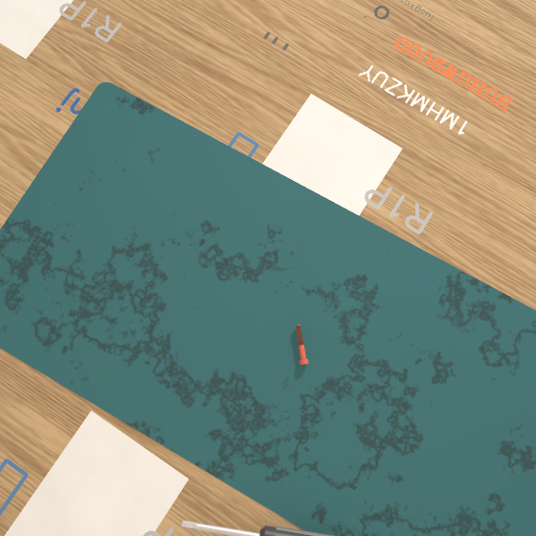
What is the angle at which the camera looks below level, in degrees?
Approx. 79°.

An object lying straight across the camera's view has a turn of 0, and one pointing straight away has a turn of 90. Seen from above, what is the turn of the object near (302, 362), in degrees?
Approx. 81°.

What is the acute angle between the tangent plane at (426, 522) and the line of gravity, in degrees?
Approx. 90°.

